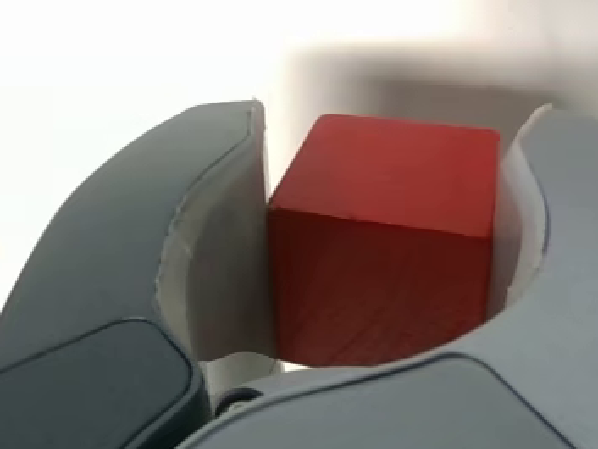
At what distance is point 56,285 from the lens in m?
0.08

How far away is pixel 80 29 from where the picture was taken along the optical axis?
0.21 m

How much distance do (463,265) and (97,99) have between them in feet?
0.53

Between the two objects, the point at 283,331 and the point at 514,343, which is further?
the point at 283,331

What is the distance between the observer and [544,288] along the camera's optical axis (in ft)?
0.23

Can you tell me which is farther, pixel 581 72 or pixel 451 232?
pixel 581 72

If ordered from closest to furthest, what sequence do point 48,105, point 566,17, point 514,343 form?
1. point 514,343
2. point 566,17
3. point 48,105

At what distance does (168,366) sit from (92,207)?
3.1 centimetres

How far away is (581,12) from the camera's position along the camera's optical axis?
17.3 centimetres

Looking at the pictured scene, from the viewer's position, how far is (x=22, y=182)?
0.860 ft

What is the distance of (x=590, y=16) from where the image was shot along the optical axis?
0.17m

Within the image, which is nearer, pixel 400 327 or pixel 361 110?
pixel 400 327

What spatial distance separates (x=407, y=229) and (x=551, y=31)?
9.7 cm

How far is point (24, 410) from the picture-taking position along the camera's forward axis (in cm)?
6.7

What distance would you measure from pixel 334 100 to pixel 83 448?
0.519ft

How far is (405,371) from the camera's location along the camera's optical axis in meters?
0.06

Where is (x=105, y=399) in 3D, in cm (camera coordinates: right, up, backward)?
(-2.0, -1.8, -6.8)

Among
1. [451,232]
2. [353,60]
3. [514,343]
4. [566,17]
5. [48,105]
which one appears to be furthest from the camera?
[48,105]

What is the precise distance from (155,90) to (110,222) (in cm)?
14.3

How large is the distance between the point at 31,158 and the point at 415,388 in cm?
22.8

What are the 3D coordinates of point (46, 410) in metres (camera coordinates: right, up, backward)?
(-0.025, -0.019, -0.067)

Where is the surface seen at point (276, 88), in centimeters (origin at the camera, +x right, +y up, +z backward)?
(-0.7, 4.3, -20.9)

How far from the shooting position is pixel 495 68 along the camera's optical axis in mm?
188
